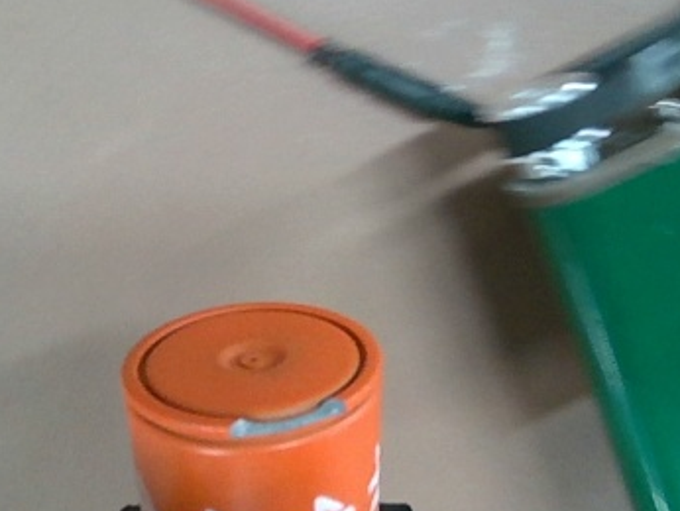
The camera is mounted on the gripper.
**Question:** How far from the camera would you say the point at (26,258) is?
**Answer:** The camera is 24.0 cm from the point at (26,258).

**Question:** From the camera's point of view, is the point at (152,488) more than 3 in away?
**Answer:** yep

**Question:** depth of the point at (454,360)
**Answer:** It's 27.7 cm away.

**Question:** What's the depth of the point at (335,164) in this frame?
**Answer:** The depth is 25.1 cm.

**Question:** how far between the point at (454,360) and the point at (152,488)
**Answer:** Close to 16.7 cm.

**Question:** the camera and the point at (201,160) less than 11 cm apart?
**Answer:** nope

